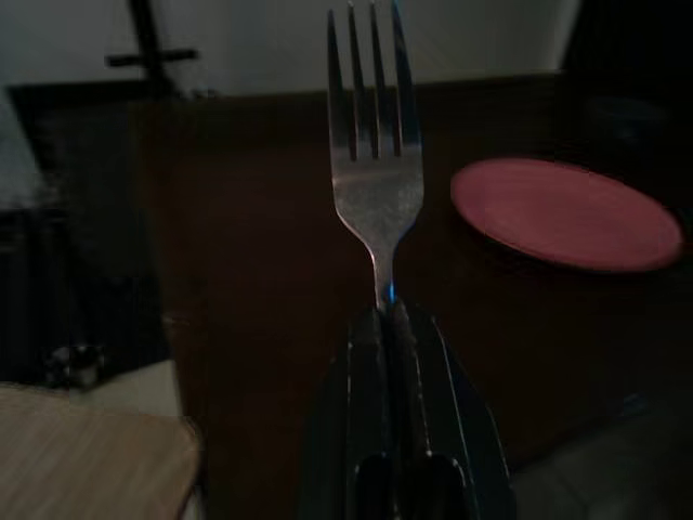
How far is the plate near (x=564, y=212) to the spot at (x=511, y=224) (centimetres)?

6.7cm or so.

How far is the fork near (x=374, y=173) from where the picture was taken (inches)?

It's about 4.7in away.

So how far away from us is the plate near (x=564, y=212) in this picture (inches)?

Approximately 15.8in.

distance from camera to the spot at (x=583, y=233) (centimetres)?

The camera is 37.4cm from the spot at (x=583, y=233).

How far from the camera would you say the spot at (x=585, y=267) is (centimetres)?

The spot at (x=585, y=267) sits about 32.9cm away.

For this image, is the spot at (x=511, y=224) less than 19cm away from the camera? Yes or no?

no

